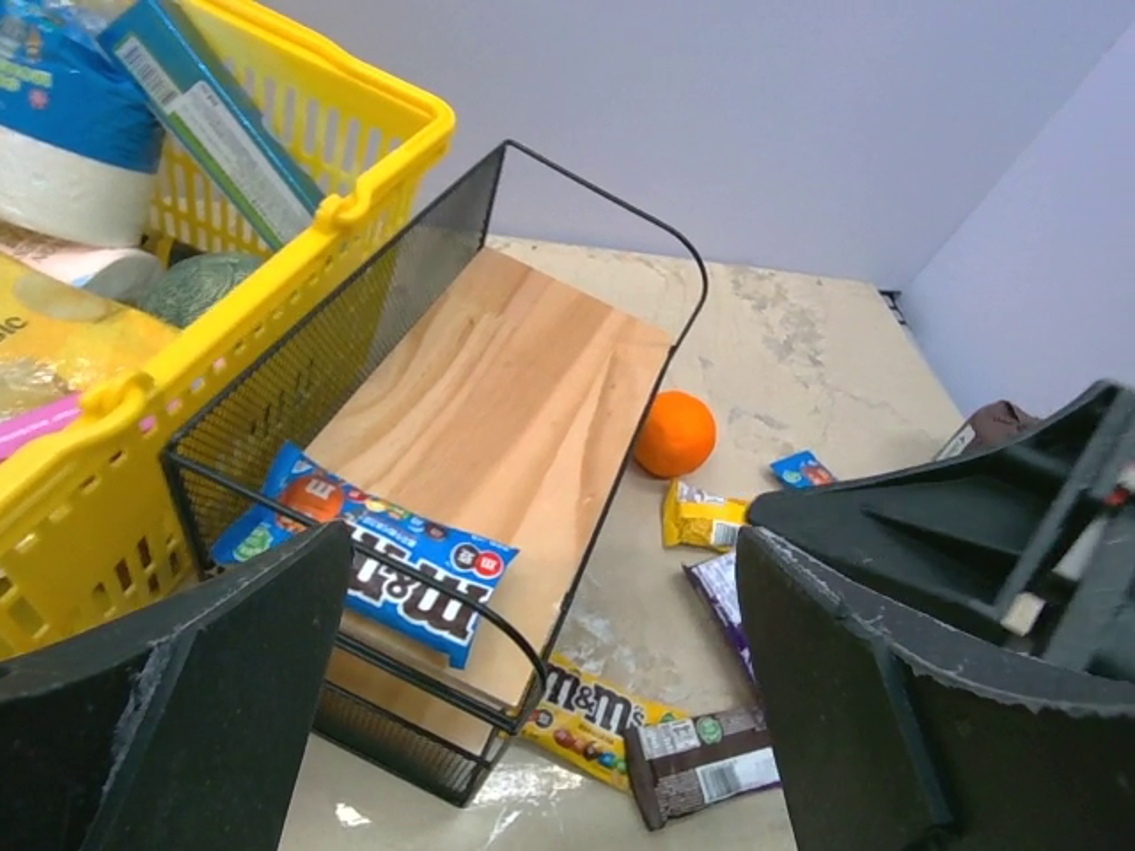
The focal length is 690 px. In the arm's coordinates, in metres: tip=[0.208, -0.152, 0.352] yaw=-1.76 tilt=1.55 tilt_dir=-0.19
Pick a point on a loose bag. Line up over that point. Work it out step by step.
Loose bag: pixel (596, 720)
Going straight down, the gripper lands at: (397, 844)
Gap right in the picture ≈ 0.117 m
Gap up in the picture ≈ 0.074 m
Picture right, in the arm's axes = (cos(yaw), sin(yaw)) = (cos(-1.76), sin(-1.76)) = (-0.188, -0.982)
Picture up, in the arm's axes = (-sin(yaw), cos(yaw)) = (0.982, -0.188)
Move = gap right × picture right + gap up × picture up = 0.117 × (-0.188, -0.982) + 0.074 × (0.982, -0.188) = (0.051, -0.129) m
Target = tip + move = (0.208, -0.152) + (0.051, -0.129) = (0.259, -0.281) m
Distance to move = √(0.051² + (-0.129)²) = 0.139 m
Already lined up (within 0.02 m)? 0.139 ≥ 0.02, so no
